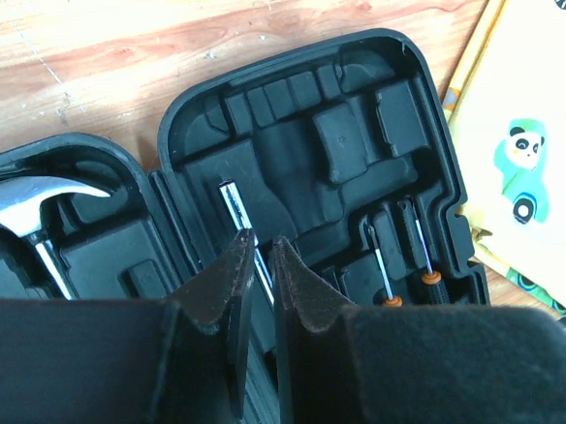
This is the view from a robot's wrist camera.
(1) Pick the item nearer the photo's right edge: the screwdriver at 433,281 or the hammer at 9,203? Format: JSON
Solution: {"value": "the screwdriver"}
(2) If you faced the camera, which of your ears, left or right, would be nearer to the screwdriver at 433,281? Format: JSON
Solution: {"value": "left"}
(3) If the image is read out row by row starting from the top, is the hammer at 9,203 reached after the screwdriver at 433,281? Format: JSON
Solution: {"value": "no"}
